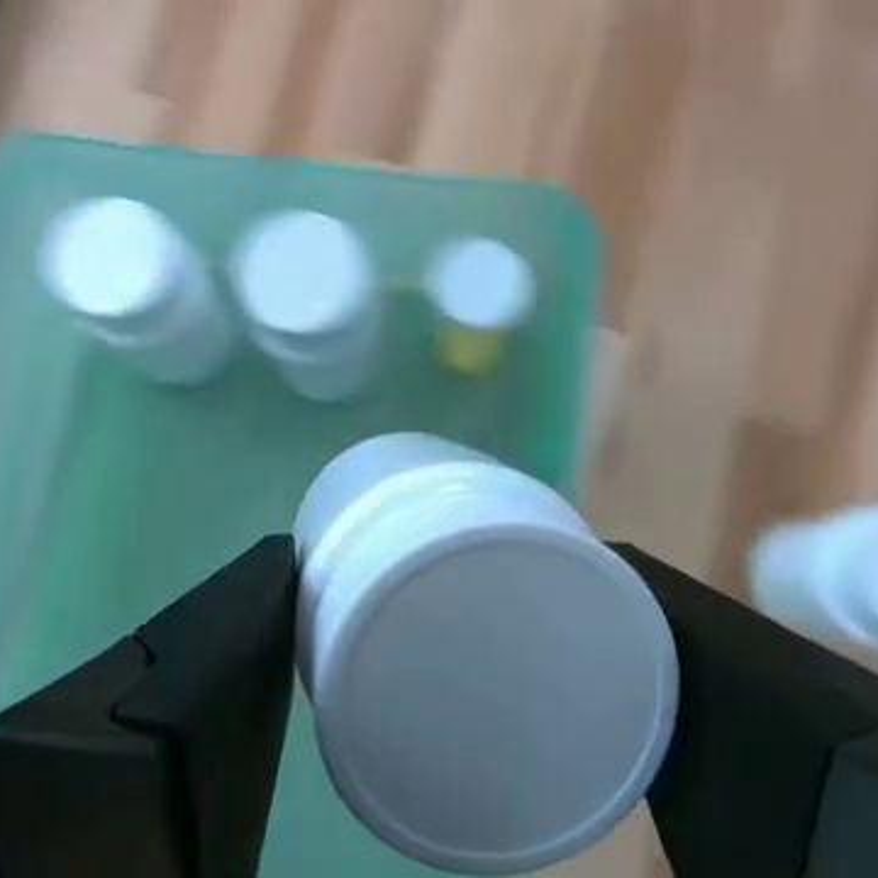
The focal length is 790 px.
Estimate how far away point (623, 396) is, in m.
0.283
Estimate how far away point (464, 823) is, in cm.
7.6
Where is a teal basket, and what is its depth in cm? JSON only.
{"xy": [91, 484], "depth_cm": 28.4}
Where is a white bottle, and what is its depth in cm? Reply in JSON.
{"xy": [123, 269], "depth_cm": 21.9}
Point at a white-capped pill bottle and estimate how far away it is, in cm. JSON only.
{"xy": [486, 637], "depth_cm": 7.5}
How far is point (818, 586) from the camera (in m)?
0.221
